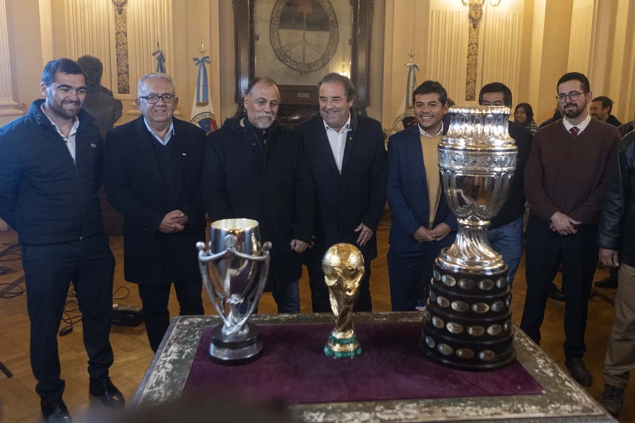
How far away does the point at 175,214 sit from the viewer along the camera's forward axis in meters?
2.41

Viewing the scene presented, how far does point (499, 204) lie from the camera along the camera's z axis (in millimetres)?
1410

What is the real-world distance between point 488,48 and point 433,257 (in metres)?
5.51

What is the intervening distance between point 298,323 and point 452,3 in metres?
6.49

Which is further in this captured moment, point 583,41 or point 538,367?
point 583,41

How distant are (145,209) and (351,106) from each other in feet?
3.66

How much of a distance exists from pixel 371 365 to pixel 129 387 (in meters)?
1.61

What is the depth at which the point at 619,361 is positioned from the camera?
2334 millimetres

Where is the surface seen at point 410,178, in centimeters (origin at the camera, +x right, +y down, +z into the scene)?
(46, -16, 261)

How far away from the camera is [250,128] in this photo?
2.46 m

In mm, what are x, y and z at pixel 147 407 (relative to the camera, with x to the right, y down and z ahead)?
(-153, 177, 484)

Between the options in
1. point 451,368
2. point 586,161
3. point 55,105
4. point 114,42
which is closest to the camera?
point 451,368

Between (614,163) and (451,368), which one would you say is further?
(614,163)

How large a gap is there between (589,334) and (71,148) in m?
3.04

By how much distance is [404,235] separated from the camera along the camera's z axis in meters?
2.64

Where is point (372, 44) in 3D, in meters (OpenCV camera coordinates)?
(0.73, -2.21, 7.07)

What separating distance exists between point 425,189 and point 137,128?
138cm

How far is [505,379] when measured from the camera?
1325mm

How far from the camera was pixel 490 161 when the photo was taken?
1351 mm

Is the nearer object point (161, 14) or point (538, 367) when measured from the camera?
point (538, 367)

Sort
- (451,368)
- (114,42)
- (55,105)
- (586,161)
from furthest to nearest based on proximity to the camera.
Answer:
(114,42) > (586,161) > (55,105) > (451,368)

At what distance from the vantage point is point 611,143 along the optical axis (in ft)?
8.38

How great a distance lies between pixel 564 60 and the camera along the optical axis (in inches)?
281
